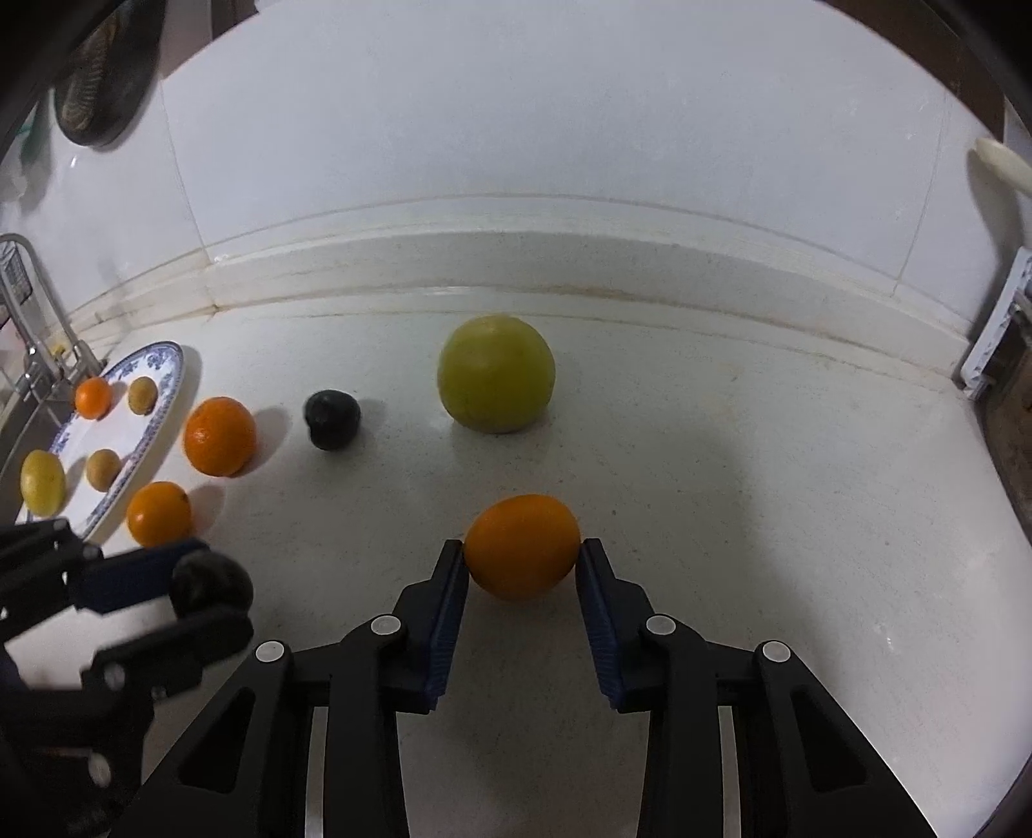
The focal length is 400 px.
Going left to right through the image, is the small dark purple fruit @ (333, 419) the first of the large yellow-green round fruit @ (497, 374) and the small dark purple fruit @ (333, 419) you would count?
Yes
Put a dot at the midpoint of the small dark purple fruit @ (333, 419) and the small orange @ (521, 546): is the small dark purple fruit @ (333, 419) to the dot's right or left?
Left
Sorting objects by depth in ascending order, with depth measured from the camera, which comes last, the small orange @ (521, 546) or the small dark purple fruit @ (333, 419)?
The small dark purple fruit
